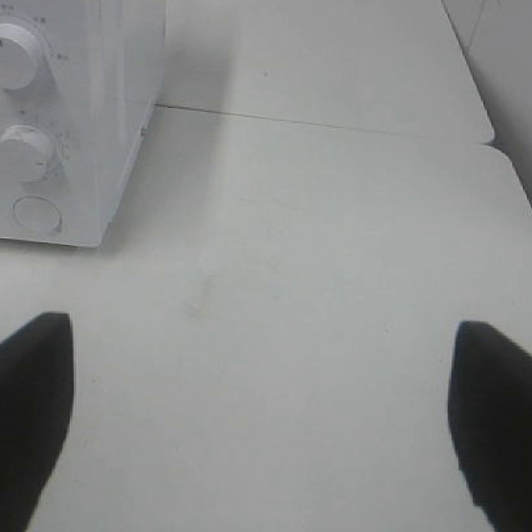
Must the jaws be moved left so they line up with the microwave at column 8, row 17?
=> yes
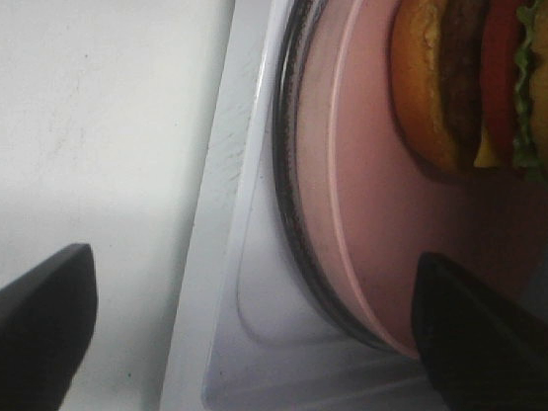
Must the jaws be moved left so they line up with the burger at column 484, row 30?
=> no
